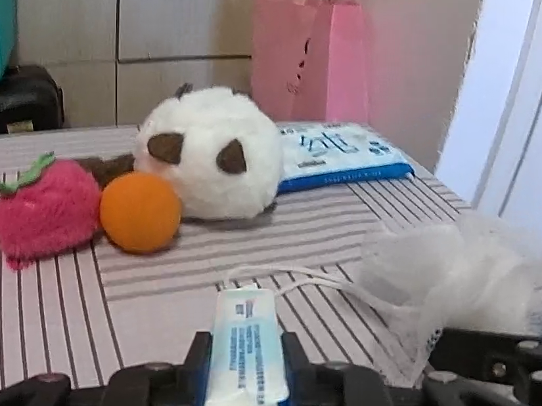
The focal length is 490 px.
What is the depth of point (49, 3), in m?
0.885
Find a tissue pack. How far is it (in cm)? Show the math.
Position in the image: (245, 349)
Edges: (207, 383), (286, 382)
Apparent size = sqrt((286 - 207)^2 + (383 - 382)^2) = 79 px
Real size ≈ 1.9 cm
Distance from the camera = focal length * real size / apparent size = 490 * 1.9 / 79 = 11.8 cm
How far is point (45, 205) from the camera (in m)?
0.228
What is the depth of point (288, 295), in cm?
24.5
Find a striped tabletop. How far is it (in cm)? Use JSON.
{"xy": [27, 323], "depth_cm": 20.5}
